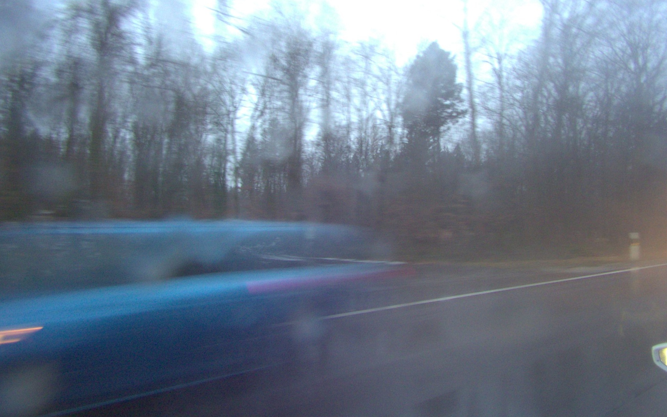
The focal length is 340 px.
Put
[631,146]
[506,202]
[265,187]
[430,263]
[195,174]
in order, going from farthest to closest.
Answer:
[265,187]
[631,146]
[506,202]
[195,174]
[430,263]

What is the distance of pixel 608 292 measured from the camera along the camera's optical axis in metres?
6.47

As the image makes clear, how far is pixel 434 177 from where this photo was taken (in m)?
25.9

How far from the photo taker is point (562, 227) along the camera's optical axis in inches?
986

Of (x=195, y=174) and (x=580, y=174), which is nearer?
(x=195, y=174)

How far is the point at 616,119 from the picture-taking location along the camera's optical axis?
1869cm

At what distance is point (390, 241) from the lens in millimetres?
3783

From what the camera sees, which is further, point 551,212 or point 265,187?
point 265,187

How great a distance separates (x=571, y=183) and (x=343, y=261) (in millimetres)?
27085

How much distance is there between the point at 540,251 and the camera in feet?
57.6

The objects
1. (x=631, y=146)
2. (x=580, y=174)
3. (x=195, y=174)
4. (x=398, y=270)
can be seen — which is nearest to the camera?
(x=398, y=270)

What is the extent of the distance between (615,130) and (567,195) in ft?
19.1

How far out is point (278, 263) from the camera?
3080 millimetres

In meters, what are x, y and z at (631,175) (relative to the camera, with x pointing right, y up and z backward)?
(27.26, 2.88, -31.22)

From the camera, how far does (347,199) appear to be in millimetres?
22568

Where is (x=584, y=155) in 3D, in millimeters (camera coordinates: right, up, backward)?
(16463, 3330, -22401)

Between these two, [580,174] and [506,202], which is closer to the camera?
[580,174]

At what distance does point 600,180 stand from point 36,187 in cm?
3003

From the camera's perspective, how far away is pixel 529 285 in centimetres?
778

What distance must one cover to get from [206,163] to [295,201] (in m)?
7.61

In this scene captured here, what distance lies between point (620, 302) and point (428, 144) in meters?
21.8

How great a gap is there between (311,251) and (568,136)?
1022 inches

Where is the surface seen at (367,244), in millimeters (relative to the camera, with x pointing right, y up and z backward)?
(342, -353, -3444)
